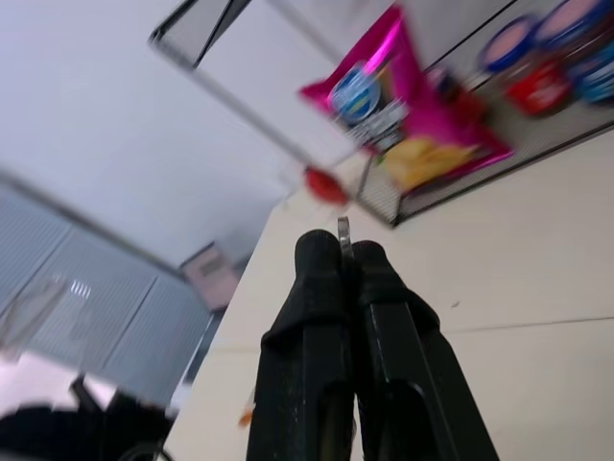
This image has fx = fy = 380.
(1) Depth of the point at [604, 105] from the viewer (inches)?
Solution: 12.8
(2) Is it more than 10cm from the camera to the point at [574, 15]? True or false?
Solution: True
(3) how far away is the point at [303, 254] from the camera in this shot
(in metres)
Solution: 0.093
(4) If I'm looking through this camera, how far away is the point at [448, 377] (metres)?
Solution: 0.061
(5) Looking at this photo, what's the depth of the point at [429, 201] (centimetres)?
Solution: 45.7
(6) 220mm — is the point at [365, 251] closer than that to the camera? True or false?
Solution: True
